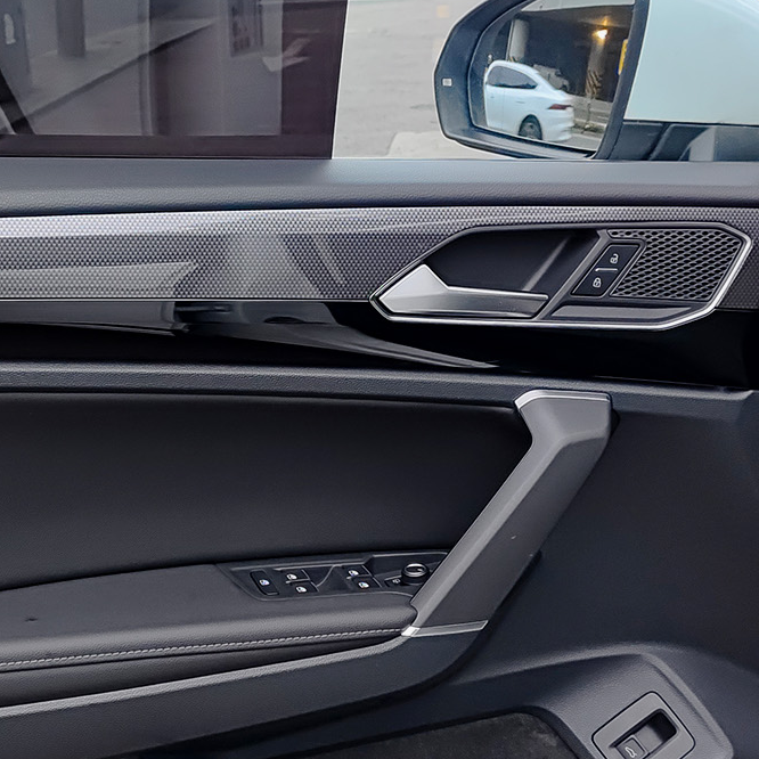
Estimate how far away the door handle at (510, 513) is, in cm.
109.8
